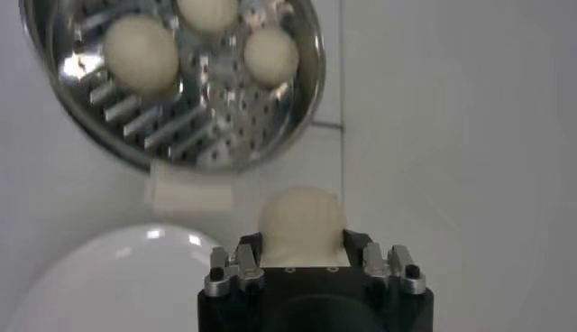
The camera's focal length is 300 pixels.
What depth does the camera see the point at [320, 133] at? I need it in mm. 623
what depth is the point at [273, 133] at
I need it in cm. 40.4
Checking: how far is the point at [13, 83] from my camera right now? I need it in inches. 15.8
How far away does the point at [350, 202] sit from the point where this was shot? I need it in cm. 61.4
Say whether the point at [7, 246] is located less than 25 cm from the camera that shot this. No
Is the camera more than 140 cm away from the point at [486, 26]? No
